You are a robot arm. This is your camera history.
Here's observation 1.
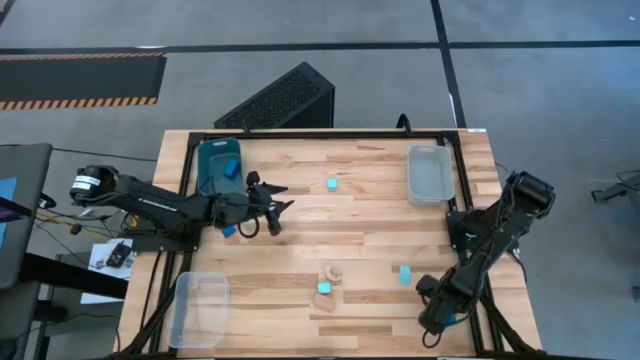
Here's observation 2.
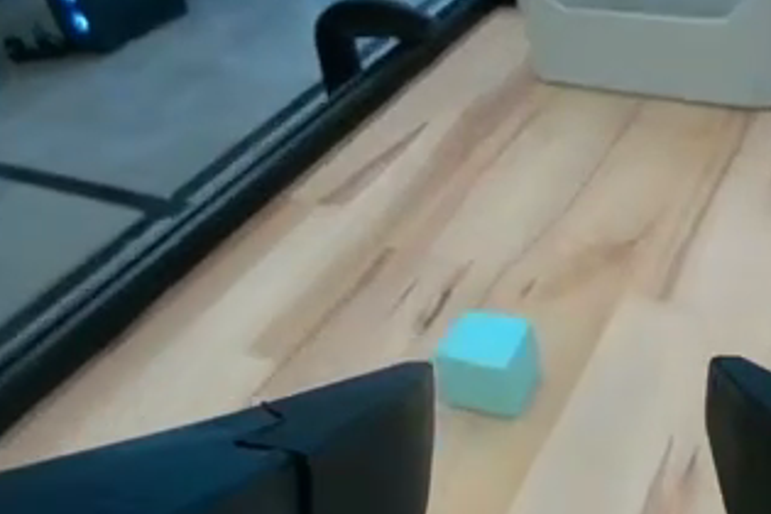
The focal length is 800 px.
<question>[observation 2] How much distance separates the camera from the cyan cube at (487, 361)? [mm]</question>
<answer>306</answer>
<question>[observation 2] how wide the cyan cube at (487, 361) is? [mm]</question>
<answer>44</answer>
